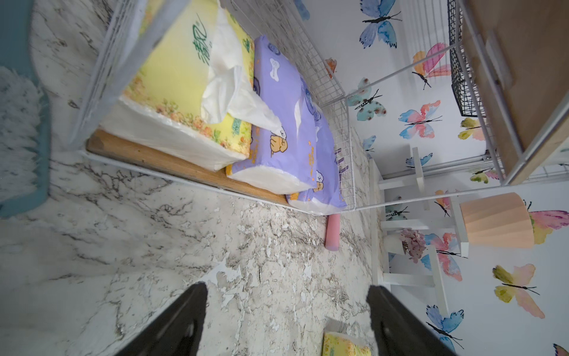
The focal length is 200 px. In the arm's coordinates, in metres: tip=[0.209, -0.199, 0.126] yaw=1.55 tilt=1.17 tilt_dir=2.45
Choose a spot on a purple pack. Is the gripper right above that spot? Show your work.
Purple pack: at (279, 169)
Going straight down, the gripper lands at: (166, 279)
Offset right in the image ≈ 0.049 m
Offset up in the image ≈ 0.087 m
Image right, in the arm's axes = (cos(yaw), sin(yaw)) = (cos(1.55), sin(1.55)) = (0.021, 1.000)
Image up, in the arm's axes = (-sin(yaw), cos(yaw)) = (-1.000, 0.021)
Move = offset right × image right + offset up × image up = 0.049 × (0.021, 1.000) + 0.087 × (-1.000, 0.021) = (-0.086, 0.051) m
New position = tip + move = (0.209, -0.199) + (-0.086, 0.051) = (0.123, -0.148) m
Distance to move = √((-0.086)² + 0.051²) = 0.100 m
Lined up (within 0.02 m)? 0.100 ≥ 0.02, so no
